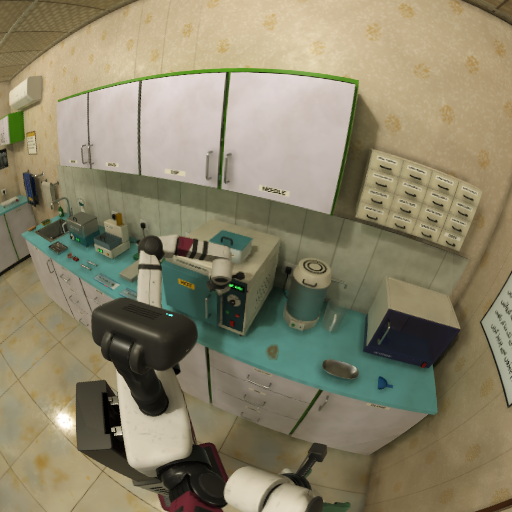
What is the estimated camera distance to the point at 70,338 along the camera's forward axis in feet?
6.200

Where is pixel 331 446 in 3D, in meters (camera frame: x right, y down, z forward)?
(0.518, 1.306, 1.323)

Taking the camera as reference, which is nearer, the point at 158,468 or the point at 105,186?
the point at 158,468

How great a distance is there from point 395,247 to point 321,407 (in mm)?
893

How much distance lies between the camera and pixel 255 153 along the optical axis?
0.940 m

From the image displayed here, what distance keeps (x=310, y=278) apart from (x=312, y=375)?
451mm

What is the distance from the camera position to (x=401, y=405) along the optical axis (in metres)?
0.883

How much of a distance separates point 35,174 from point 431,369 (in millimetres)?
4349

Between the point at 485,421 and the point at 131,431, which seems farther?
the point at 485,421

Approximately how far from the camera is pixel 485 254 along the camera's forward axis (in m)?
0.950

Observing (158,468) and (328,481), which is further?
(328,481)

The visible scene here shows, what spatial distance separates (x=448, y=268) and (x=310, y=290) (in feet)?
2.629

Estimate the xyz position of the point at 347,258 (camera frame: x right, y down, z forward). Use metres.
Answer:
(0.498, 0.014, 1.308)

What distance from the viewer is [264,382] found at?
1164 mm

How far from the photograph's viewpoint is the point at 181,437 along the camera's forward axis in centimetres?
38.5

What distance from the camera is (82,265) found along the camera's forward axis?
148.3 centimetres

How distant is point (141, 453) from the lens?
0.337 metres

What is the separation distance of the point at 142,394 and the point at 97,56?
223.8 centimetres

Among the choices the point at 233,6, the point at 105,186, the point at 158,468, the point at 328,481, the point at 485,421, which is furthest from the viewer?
the point at 105,186

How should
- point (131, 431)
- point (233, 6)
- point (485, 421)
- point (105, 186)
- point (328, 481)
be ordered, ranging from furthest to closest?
point (105, 186) > point (328, 481) > point (233, 6) > point (485, 421) > point (131, 431)

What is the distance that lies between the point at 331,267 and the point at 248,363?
2.264 ft

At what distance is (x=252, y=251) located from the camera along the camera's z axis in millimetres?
1191

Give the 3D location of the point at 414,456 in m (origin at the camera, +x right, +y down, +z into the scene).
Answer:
(0.873, 1.105, 0.870)
